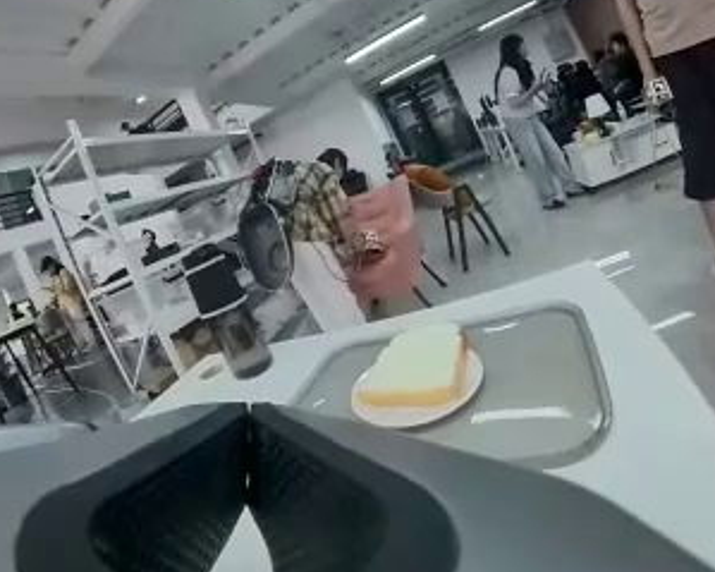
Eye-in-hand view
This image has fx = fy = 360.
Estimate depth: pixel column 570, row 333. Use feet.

1.4 feet

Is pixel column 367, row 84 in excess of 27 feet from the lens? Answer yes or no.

no

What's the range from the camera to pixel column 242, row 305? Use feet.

2.1 feet

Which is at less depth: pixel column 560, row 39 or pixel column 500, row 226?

pixel column 500, row 226

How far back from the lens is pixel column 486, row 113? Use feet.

16.7 feet

